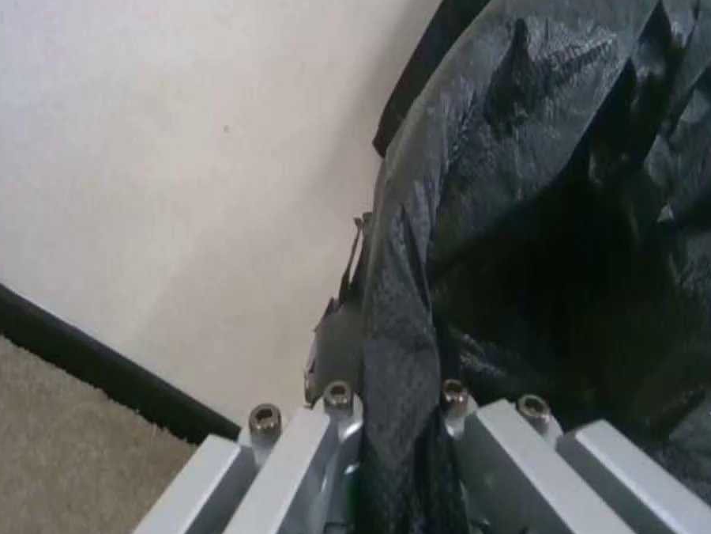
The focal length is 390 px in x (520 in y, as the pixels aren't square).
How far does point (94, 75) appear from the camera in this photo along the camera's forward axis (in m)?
0.346

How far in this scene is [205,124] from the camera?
36.9 cm

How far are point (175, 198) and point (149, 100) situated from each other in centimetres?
7.7

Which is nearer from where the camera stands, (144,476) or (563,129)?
(563,129)

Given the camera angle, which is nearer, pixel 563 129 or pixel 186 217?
pixel 563 129

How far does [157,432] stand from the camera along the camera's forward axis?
497 millimetres

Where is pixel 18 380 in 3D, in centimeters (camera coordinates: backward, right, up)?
(-42.0, -38.3, -9.6)

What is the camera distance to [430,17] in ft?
1.076

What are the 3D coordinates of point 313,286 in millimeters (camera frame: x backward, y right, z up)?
(-447, -49, -18)

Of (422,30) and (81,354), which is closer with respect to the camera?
(422,30)

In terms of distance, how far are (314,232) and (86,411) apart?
0.326 meters

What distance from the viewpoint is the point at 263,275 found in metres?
0.441

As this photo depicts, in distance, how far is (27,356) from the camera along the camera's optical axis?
43.7cm

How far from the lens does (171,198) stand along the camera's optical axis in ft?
1.310

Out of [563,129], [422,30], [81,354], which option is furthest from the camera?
[81,354]

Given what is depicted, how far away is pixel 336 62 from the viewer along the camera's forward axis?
347 millimetres

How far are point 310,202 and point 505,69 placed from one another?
11.91 inches

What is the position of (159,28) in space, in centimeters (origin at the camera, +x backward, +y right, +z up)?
(-33.1, -17.1, 15.6)

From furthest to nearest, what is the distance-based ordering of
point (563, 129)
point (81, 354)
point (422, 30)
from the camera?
point (81, 354) → point (422, 30) → point (563, 129)

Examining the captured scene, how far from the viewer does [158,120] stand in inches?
14.41

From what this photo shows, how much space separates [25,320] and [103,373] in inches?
3.71

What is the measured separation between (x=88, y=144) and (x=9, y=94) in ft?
0.229

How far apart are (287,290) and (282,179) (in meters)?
0.103
